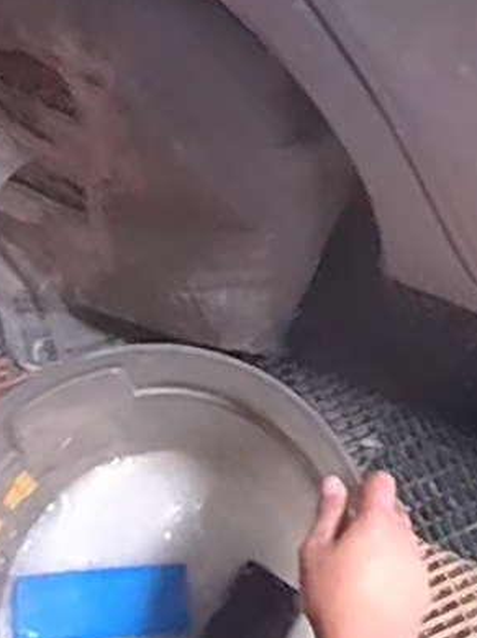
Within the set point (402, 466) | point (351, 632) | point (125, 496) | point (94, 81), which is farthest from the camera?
point (402, 466)

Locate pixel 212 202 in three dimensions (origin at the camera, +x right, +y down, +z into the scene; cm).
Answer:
(-2.0, -8.9, 70.1)

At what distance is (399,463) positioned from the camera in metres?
0.939

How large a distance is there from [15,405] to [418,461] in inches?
17.11

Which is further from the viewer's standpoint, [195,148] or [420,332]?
[420,332]

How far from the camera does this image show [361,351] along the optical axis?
0.984m

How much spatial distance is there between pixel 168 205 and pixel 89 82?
0.477ft

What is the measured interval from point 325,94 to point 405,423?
1.423ft

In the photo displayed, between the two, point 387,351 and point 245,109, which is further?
point 387,351

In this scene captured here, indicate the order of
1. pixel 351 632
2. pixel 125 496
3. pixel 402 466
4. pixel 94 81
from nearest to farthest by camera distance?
pixel 351 632, pixel 94 81, pixel 125 496, pixel 402 466

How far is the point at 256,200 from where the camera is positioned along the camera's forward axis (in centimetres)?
68.8

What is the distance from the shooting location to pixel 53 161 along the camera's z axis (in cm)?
74.2

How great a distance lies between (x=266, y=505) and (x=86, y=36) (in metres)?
0.431

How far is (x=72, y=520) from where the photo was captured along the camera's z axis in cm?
81.6

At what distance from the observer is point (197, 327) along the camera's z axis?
0.867m

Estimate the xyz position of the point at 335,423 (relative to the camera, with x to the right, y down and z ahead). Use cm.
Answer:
(10.1, 10.8, 97.5)

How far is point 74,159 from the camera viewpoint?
732 mm

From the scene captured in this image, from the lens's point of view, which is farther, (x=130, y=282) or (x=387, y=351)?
(x=387, y=351)

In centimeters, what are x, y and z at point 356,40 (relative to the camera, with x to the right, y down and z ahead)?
(6.1, -14.4, 46.4)

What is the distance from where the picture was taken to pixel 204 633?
2.567ft

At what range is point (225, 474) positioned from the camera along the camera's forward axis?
0.835 metres

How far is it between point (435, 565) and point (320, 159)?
44.9 centimetres

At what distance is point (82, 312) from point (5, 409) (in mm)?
307
